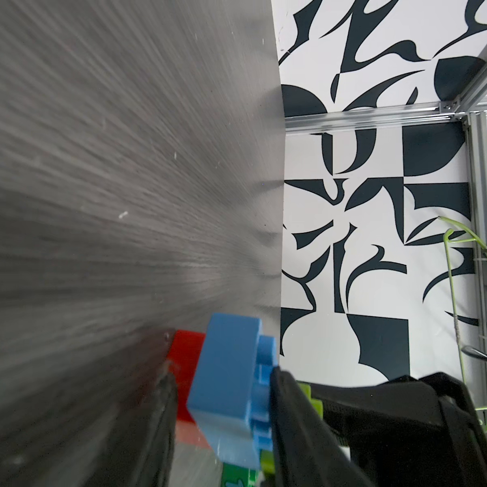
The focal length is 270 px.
Operator: how should u move the fingers to reach the long blue studded brick at pixel (225,379) (side, height, depth)
Answer in centimeters.
Robot: right by 0.1, up by 1.2, back by 0.6
Operator: Is the gripper currently to the right of the red brick at pixel (187,363), so that it must move left? Answer yes or no.
Robot: Yes
Operator: How far ahead of the fingertips is the red brick at pixel (187,363), measured along the gripper's pointing direction? Answer in centimeters. Just the number.
Robot: 1.2
